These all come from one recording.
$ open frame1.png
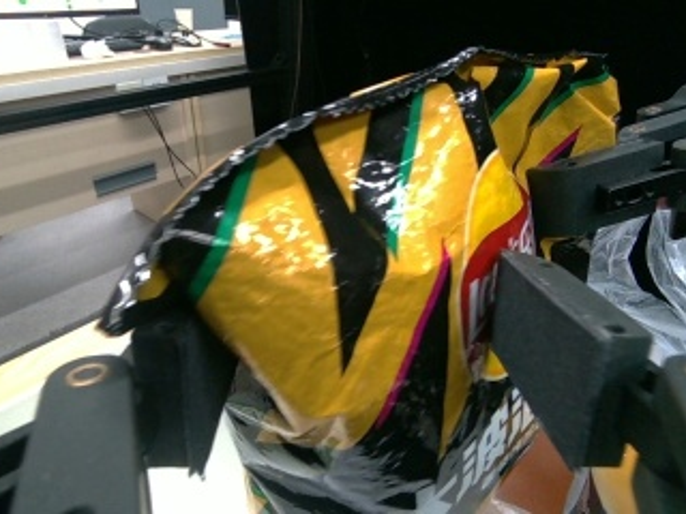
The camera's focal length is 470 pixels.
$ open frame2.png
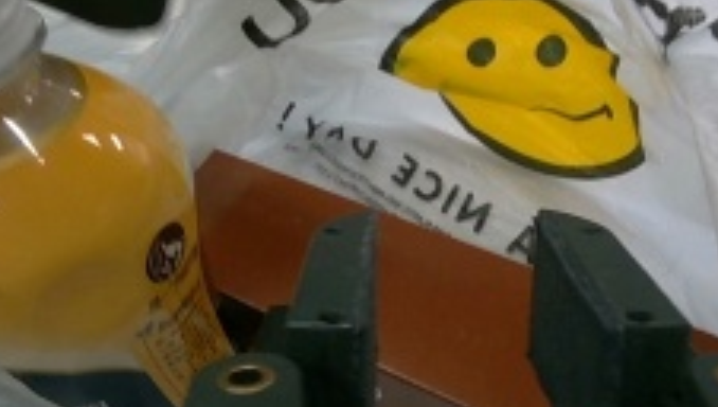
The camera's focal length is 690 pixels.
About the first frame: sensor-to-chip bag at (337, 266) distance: 0.092m
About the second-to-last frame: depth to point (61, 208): 1.355m
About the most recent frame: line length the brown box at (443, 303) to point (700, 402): 0.114m
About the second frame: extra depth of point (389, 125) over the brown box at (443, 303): 0.124m
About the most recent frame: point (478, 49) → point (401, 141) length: 0.055m
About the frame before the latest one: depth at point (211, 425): 0.082m
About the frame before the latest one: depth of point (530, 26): 1.098m
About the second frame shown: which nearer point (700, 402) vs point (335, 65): point (700, 402)
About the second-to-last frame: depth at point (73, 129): 1.294m
